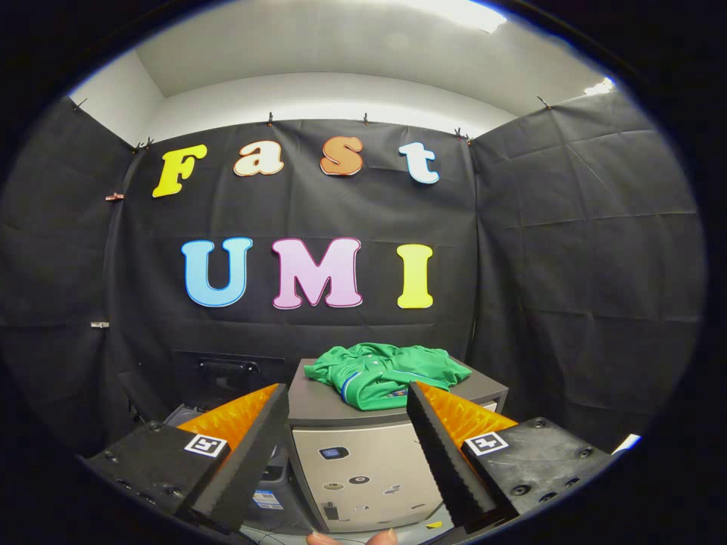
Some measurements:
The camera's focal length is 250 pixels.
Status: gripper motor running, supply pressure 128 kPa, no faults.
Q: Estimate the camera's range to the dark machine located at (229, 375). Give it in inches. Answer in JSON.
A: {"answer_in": 21.3}
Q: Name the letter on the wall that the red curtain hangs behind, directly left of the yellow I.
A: M, but the curtain is black.
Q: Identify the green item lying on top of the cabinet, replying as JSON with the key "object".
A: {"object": "shirt"}
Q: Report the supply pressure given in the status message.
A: 128 kPa
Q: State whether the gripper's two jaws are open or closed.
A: The gripper's jaws are open.
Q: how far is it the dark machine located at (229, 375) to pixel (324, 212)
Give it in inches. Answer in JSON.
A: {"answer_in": 30.6}
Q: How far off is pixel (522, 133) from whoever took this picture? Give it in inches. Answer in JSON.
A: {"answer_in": 29.6}
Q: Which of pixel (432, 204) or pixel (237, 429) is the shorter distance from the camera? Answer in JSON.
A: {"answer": "pixel (237, 429)"}
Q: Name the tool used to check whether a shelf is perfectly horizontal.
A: A spirit level
